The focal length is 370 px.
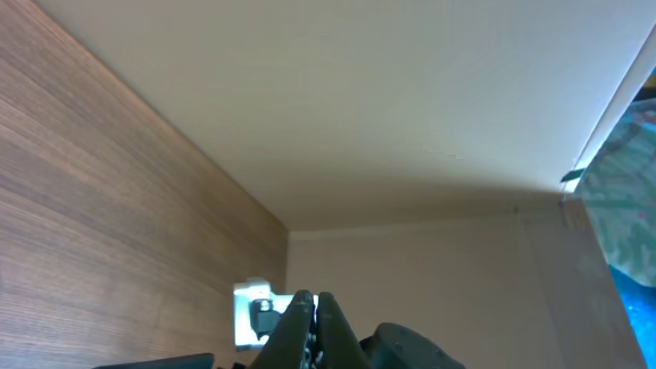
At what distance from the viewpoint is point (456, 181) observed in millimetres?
822

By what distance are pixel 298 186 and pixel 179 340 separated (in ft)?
1.31

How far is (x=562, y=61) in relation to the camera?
51.9cm

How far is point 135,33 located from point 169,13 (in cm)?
6.9

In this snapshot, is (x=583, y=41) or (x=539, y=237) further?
(x=539, y=237)

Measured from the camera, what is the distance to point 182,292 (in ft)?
2.09

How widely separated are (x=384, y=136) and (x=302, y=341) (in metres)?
0.64

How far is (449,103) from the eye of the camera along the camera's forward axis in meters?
0.60

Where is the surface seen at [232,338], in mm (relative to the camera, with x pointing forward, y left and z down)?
(759, 197, 319)

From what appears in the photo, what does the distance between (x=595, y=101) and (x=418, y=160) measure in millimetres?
304

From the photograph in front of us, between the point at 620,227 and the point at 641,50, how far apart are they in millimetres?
1980

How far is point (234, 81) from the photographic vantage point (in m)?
0.57

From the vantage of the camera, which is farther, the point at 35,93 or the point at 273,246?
the point at 273,246

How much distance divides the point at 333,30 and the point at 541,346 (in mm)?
783

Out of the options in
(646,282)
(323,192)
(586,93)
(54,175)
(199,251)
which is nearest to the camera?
(54,175)

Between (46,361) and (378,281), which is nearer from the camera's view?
(46,361)

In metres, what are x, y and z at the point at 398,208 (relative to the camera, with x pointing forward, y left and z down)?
(0.952, -0.180, 0.061)

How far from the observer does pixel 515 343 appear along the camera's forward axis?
0.82 meters

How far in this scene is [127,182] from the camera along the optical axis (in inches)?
21.71

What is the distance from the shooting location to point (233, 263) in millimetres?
799

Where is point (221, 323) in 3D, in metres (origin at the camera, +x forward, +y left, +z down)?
(0.733, 0.214, 0.277)

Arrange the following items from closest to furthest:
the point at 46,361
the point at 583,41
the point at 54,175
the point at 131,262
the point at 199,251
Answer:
the point at 46,361 → the point at 54,175 → the point at 583,41 → the point at 131,262 → the point at 199,251

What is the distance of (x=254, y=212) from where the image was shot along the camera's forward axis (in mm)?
916
